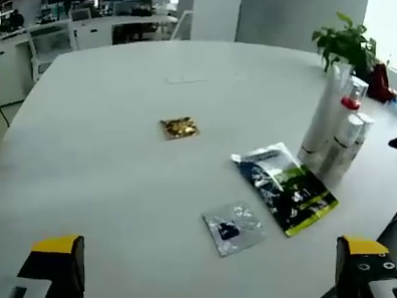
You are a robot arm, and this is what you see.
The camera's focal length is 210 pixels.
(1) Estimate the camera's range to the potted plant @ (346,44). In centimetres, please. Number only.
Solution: 72.6
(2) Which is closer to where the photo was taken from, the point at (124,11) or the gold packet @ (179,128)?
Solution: gold packet @ (179,128)
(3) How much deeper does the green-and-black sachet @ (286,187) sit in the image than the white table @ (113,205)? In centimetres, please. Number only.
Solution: 4.2
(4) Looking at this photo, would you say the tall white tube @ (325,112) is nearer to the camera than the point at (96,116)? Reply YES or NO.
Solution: YES
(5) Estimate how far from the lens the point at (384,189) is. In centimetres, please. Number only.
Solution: 30.1
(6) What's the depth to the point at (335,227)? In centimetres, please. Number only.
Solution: 24.5
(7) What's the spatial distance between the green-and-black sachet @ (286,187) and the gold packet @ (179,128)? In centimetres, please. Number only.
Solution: 22.0
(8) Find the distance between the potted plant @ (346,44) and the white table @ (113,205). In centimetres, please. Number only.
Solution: 108.2
